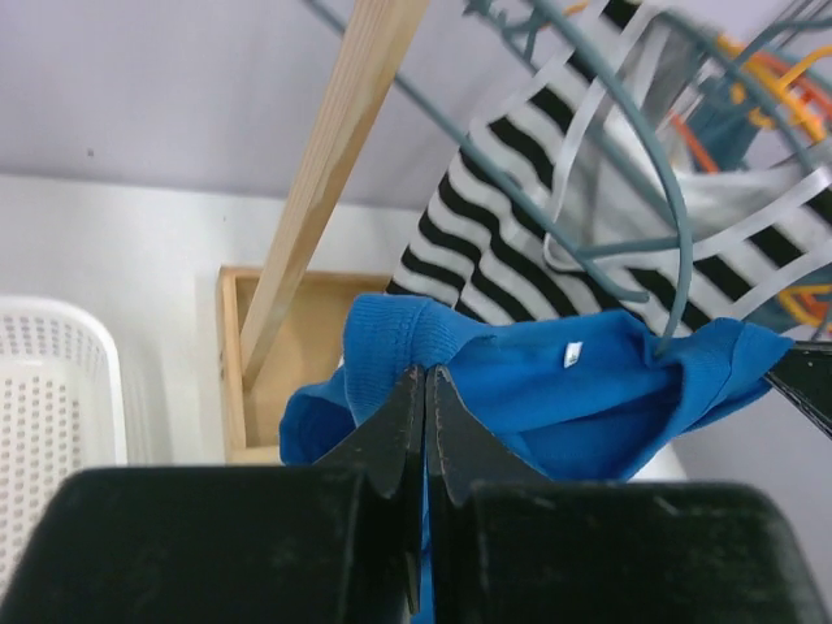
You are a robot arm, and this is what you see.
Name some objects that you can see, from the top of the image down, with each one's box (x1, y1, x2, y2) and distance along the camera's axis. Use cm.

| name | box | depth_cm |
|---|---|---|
| black white striped garment | [387, 0, 832, 334] | 50.4 |
| wooden pole | [240, 0, 428, 389] | 24.1 |
| gray plastic hanger | [304, 0, 814, 346] | 42.2 |
| orange plastic hanger | [716, 35, 827, 143] | 35.2 |
| wooden box | [218, 268, 389, 463] | 64.4 |
| white plastic basket | [0, 296, 127, 597] | 49.2 |

